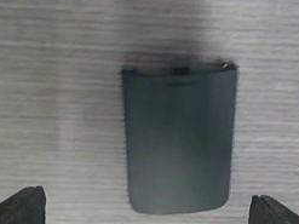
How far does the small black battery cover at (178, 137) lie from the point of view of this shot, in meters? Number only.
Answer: 0.166
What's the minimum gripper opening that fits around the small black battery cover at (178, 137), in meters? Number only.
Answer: 0.038
